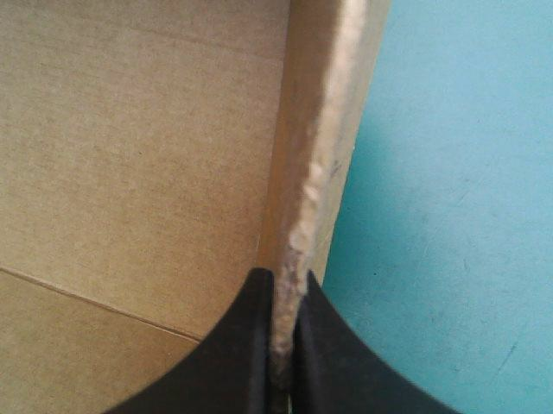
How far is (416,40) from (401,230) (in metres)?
0.131

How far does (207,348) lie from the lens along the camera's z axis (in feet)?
0.257

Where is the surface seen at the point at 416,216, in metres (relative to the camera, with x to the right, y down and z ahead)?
(0.094, 0.020, 0.287)

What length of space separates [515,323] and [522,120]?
0.422ft

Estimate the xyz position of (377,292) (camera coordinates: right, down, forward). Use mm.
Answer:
(69, 72, 289)

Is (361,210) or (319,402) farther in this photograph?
(361,210)

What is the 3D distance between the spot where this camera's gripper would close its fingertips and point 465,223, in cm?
19.9

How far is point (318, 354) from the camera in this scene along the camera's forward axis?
0.253 feet

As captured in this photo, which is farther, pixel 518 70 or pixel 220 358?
pixel 518 70

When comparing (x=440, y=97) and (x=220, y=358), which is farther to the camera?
(x=440, y=97)

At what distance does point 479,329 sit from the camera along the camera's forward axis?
27.3cm

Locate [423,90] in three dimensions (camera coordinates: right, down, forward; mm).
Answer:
(101, -66, 292)

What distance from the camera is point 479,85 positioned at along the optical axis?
284 mm

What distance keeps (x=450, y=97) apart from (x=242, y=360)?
0.262 meters

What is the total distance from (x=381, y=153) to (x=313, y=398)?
0.248m

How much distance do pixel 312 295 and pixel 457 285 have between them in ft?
0.694

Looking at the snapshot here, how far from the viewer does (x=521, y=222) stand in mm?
271

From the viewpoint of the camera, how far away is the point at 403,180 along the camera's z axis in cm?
29.0

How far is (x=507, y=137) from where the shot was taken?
27.7cm

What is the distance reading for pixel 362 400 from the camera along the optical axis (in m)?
0.062

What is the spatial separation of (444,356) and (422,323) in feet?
0.078

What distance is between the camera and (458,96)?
0.286 metres

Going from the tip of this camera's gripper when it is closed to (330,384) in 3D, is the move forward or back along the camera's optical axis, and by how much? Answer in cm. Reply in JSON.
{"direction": "back", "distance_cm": 5.5}

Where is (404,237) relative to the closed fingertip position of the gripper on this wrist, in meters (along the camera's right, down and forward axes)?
(0.085, 0.002, 0.165)

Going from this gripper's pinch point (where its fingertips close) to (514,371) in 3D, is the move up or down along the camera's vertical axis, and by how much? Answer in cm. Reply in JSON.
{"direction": "down", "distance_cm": 8.2}
